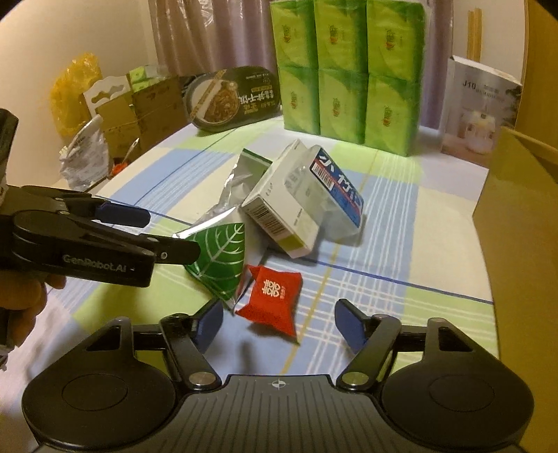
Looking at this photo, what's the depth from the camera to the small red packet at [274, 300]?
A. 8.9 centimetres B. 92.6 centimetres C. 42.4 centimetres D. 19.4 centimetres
D
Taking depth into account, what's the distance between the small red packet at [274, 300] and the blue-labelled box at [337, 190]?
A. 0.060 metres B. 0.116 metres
B
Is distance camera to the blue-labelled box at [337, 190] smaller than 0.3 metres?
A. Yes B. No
A
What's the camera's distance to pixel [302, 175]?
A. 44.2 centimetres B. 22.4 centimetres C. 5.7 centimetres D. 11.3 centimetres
B
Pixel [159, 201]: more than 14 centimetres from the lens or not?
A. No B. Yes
B
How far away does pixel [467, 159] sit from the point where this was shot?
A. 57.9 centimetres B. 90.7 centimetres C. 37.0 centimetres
C
